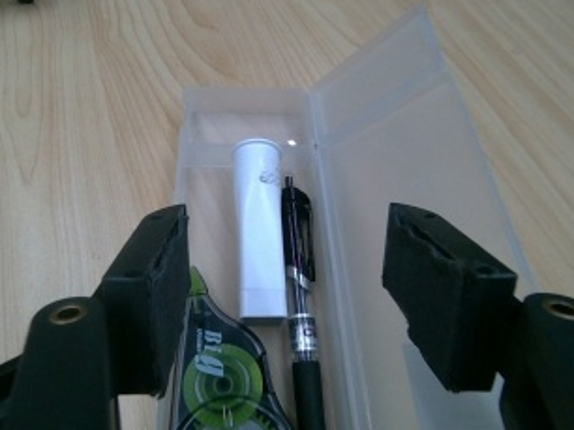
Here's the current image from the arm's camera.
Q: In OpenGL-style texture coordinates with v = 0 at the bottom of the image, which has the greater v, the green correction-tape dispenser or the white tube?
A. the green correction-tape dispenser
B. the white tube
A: B.
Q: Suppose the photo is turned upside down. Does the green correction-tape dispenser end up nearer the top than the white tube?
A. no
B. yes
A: B.
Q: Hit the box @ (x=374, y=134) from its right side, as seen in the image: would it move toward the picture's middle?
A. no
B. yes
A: B.
